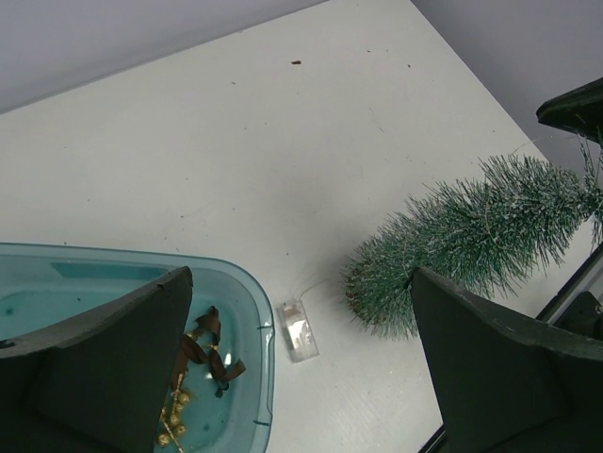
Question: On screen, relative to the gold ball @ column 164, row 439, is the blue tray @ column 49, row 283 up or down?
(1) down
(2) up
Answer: (2) up

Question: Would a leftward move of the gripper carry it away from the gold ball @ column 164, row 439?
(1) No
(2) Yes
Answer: (1) No

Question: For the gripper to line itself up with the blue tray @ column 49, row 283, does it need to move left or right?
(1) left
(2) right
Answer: (1) left

